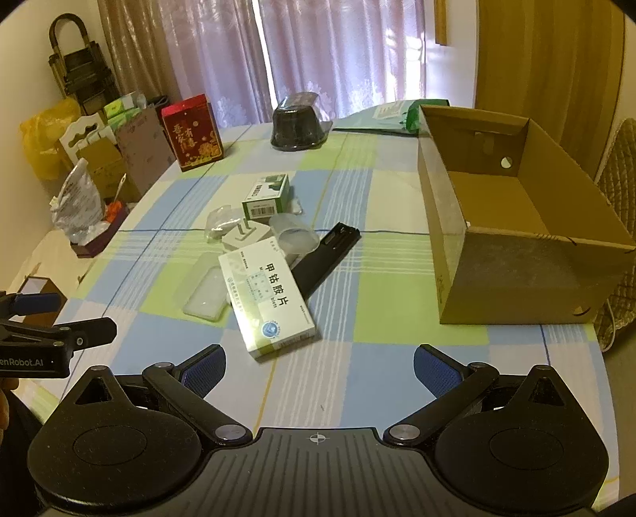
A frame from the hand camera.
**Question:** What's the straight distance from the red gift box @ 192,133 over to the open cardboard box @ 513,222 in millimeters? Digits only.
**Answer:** 643

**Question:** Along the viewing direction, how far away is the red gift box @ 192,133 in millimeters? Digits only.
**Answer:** 555

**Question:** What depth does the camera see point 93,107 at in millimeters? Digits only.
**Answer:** 1243

